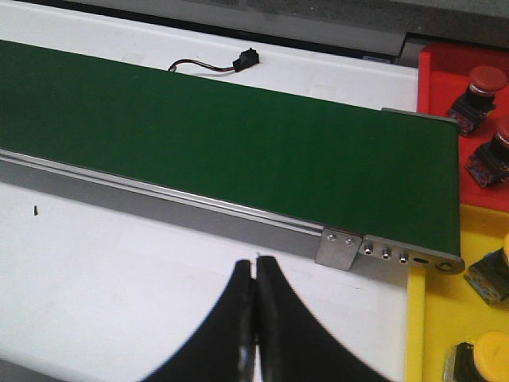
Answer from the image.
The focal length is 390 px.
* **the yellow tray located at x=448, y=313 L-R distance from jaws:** 17.2 cm right
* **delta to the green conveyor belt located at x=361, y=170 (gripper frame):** 9.7 cm right, 4.7 cm down, 24.8 cm forward
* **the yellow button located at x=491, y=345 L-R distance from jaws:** 16.0 cm right
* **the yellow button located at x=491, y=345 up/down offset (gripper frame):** 12.8 cm down
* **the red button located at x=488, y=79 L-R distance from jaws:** 24.6 cm right
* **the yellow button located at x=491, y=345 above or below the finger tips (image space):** below
